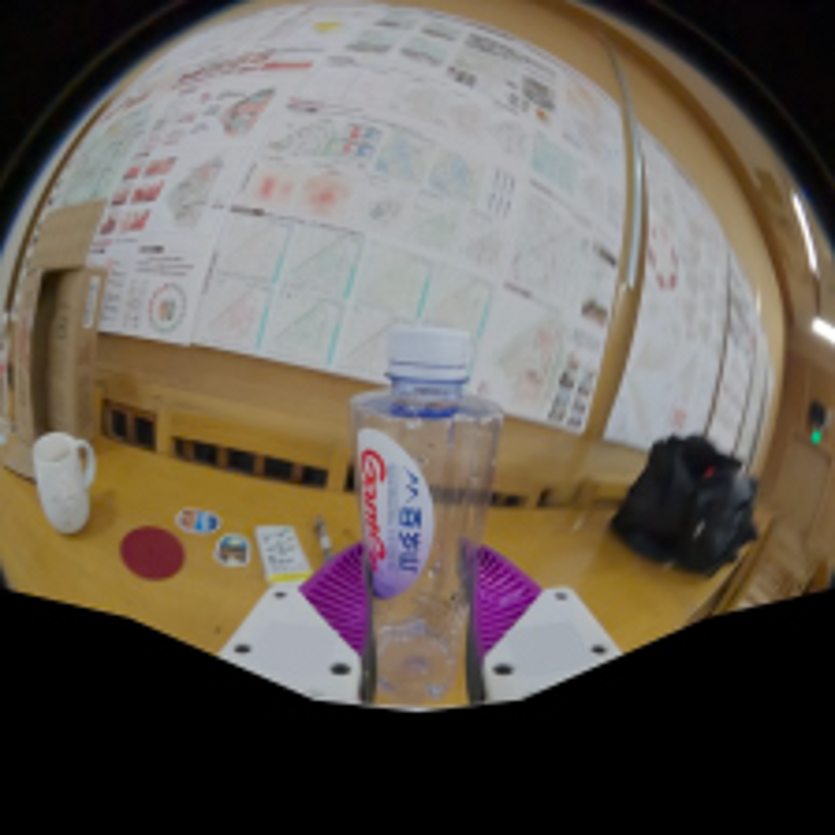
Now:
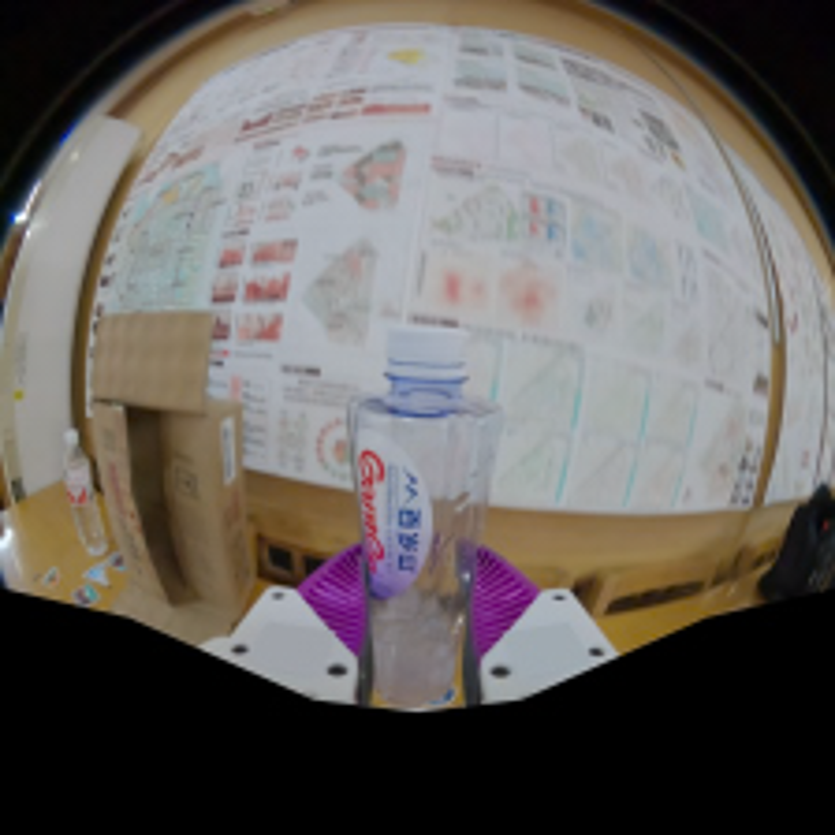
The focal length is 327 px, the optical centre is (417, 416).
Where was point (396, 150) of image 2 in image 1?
[268, 95]
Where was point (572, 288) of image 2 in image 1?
[365, 190]
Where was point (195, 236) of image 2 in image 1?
[116, 159]
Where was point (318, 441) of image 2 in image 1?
[150, 303]
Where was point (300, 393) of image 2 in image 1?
[146, 265]
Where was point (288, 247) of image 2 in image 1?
[170, 163]
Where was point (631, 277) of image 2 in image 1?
[429, 187]
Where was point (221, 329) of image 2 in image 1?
[110, 224]
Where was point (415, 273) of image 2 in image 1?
[244, 178]
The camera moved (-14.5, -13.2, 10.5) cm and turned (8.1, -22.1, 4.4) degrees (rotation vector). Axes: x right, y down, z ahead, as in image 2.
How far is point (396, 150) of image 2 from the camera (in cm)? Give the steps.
Same point in image 1: (268, 95)
Lens distortion: too large to triangulate
Depth by eye ≈ 38.2 cm
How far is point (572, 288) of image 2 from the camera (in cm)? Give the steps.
Same point in image 1: (365, 190)
Lens distortion: too large to triangulate
Depth by eye ≈ 39.5 cm
